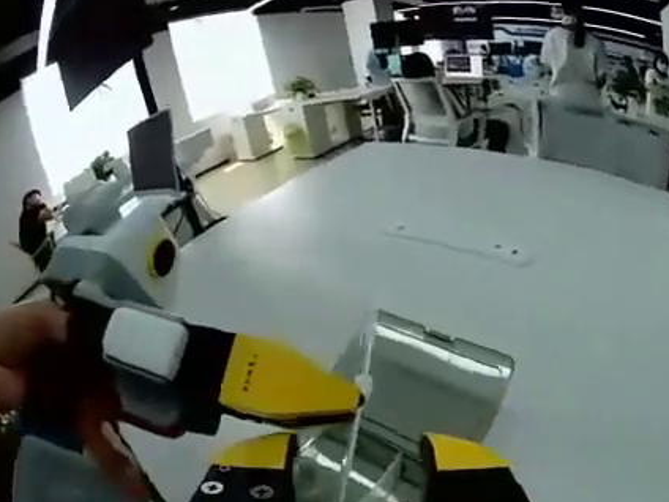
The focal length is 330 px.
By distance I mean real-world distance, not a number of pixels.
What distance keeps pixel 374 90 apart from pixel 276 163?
5.175ft

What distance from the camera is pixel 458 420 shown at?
24.8 cm

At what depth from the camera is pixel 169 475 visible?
28.8cm

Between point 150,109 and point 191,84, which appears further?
point 191,84

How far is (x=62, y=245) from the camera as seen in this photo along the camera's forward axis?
5.42 inches

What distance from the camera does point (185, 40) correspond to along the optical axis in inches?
145.63

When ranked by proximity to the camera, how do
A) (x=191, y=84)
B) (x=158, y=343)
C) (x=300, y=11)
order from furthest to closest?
(x=300, y=11) → (x=191, y=84) → (x=158, y=343)

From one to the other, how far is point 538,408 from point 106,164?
10.030 feet

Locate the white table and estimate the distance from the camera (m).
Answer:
[590,314], 0.362 m

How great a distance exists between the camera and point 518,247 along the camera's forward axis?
533mm

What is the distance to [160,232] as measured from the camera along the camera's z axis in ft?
0.555

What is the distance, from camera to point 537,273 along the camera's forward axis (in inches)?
18.16

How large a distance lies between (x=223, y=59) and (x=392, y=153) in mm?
4402

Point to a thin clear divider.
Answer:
(351, 457)

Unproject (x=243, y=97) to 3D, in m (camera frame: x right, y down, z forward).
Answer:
(-1.393, -2.397, 4.621)

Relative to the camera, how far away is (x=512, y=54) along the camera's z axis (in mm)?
4511

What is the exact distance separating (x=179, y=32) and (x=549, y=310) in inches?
203.67

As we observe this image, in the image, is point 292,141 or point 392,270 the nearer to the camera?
point 392,270

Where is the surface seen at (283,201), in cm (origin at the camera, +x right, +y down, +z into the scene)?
(-14.4, -14.1, 92.6)
